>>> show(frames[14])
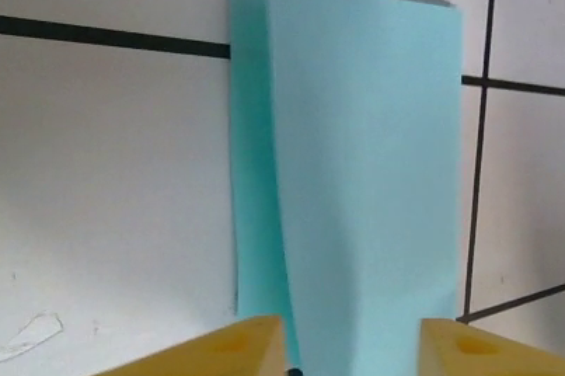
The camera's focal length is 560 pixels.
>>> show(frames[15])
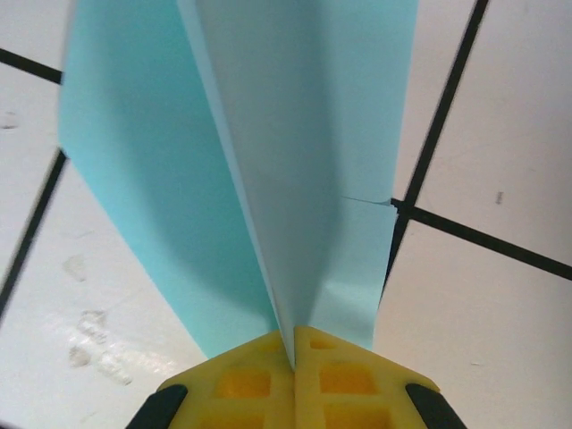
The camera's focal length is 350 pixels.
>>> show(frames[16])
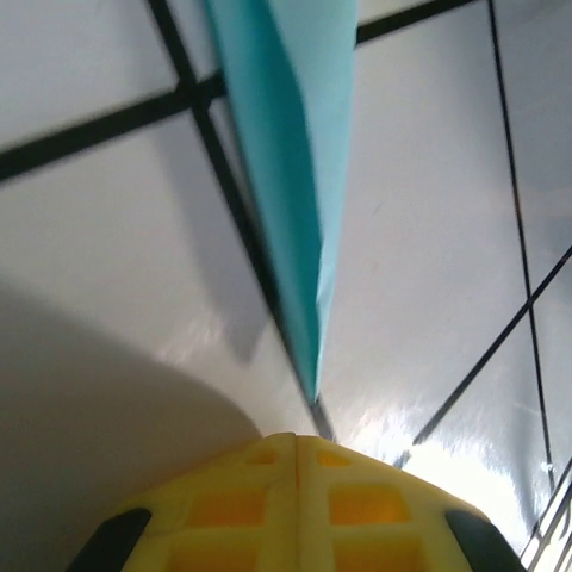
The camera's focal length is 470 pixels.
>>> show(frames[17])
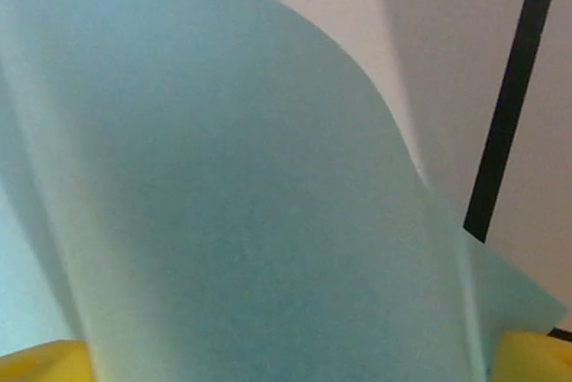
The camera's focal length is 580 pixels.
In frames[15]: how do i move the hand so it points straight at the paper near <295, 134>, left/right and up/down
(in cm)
0.1 centimetres to the right, 4.8 centimetres up.
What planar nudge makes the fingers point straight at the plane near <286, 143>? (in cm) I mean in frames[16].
0.1 centimetres to the left, 5.8 centimetres up.
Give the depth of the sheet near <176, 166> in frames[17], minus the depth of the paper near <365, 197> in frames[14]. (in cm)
-9.0 centimetres.
